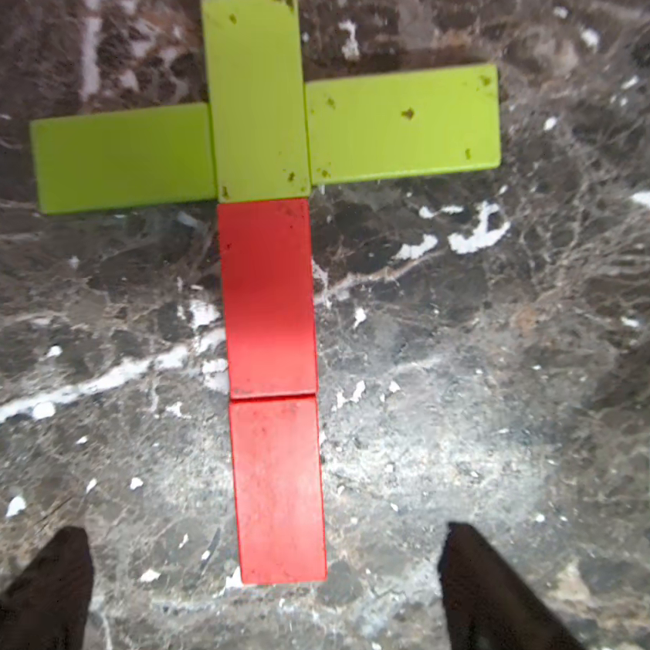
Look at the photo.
Q1. If you numbered the lime-green crossbar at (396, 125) and the red block at (272, 428) from left to right, which would get number 1: the red block at (272, 428) or the lime-green crossbar?
A1. The red block

Q2. Does nudging the lime-green crossbar on its left side, as the camera sees it, move it farther or closer, relative to the red block at (272, 428)?
A2. Farther

